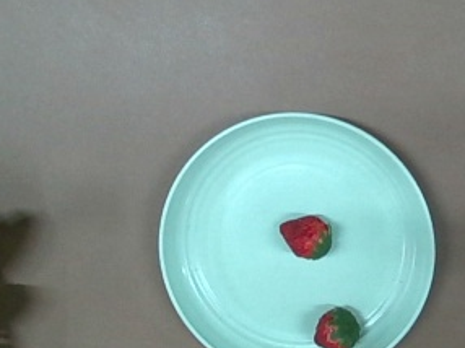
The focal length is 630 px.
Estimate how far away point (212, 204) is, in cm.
47.0
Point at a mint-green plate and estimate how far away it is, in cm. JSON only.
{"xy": [249, 300], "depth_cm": 48.0}
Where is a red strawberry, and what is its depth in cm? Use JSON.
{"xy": [306, 234], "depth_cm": 44.3}
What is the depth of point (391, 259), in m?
0.463
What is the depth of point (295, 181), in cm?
46.4
